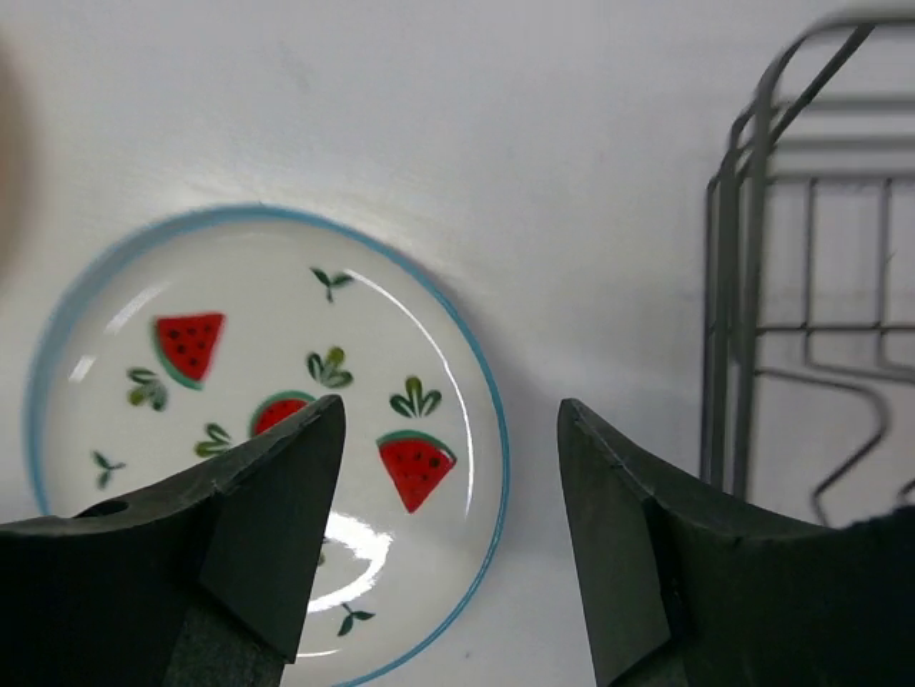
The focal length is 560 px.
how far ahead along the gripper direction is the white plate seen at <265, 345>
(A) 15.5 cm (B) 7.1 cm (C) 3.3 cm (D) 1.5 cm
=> B
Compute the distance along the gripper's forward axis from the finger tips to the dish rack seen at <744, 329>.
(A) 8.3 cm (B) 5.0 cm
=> A
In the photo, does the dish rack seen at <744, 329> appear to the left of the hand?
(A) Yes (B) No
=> B
